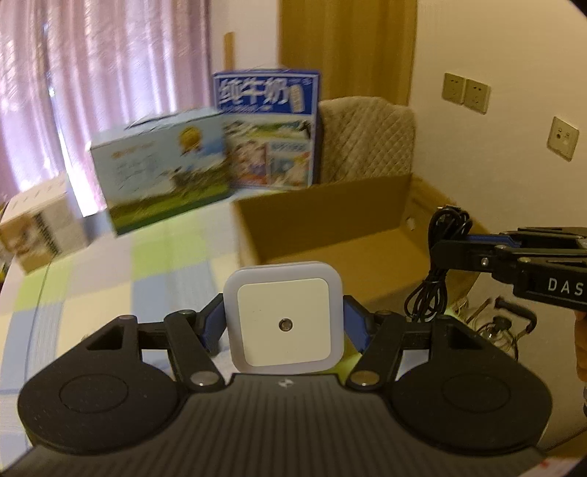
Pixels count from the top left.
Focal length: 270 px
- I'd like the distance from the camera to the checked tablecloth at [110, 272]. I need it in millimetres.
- 422 mm.
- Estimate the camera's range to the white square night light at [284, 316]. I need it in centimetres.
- 13.6 cm.
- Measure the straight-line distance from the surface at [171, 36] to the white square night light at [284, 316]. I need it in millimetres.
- 1418 mm.
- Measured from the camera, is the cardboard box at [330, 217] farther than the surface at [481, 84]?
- No.
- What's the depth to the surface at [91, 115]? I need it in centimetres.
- 102.1 cm.
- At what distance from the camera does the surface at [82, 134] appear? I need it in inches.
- 41.1 in.
